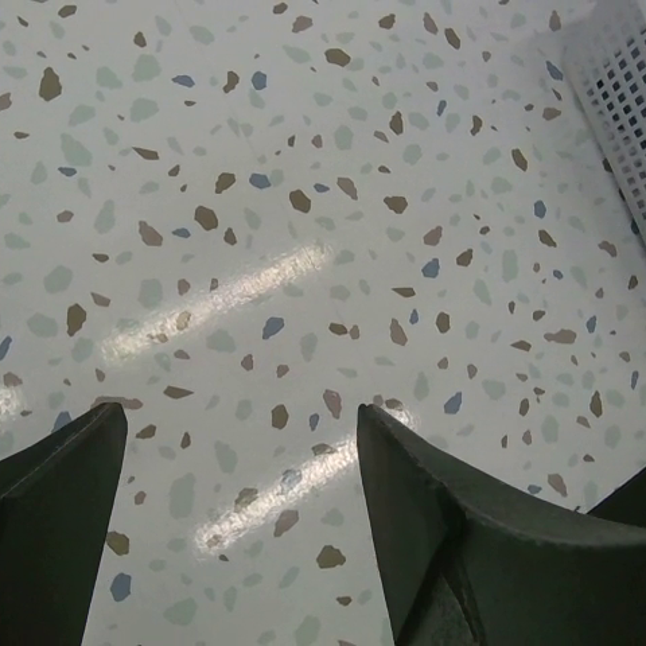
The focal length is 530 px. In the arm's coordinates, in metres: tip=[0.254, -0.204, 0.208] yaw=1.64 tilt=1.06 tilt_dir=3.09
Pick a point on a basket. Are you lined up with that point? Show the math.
Basket: at (626, 67)
Where the gripper would land if lowered straight down: (186, 428)
Gap right in the image: about 0.323 m
Gap up in the image: about 0.271 m
Image right, in the arm's axes = (cos(yaw), sin(yaw)) = (cos(1.64), sin(1.64)) = (-0.069, 0.998)
Image up, in the arm's axes = (-sin(yaw), cos(yaw)) = (-0.998, -0.069)
Move = gap right * image right + gap up * image up = 0.323 * (-0.069, 0.998) + 0.271 * (-0.998, -0.069) = (-0.293, 0.304) m
Goal = tip + move = (0.254, -0.204) + (-0.293, 0.304) = (-0.039, 0.100) m
Distance to move = sqrt((-0.293)^2 + 0.304^2) = 0.422 m
Lined up (within 0.02 m)? 0.422 >= 0.02, so no
